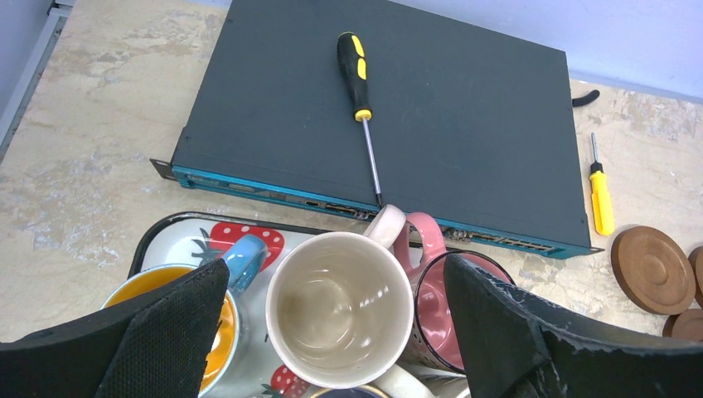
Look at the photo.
Does point 313,206 appear deeper in the image than point 220,289?

yes

I need the actual distance from point 220,289 to point 289,99, not the on-screen one.

roughly 10.8 inches

how about point 562,150, is it farther than 8 inches from the camera

yes

distance from camera to point 312,106?

roughly 14.8 inches

